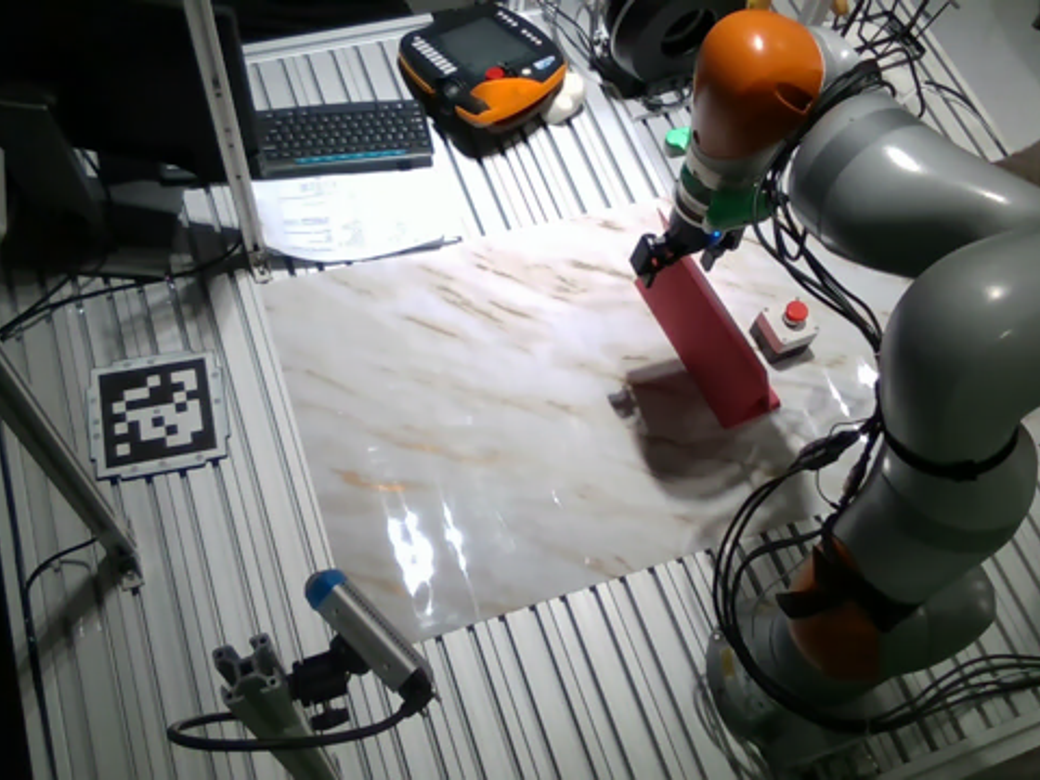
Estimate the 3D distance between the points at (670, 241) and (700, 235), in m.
0.051
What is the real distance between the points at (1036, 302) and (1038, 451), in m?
0.189
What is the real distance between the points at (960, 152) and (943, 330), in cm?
20.2
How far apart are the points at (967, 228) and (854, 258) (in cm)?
9.9
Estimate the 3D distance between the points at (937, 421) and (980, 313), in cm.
9.3
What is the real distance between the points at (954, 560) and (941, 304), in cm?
27.2
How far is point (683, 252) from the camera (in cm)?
125.4
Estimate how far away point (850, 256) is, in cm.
88.0
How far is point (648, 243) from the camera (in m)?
1.238
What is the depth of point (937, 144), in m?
0.830
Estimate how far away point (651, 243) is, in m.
1.236
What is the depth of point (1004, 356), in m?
0.700
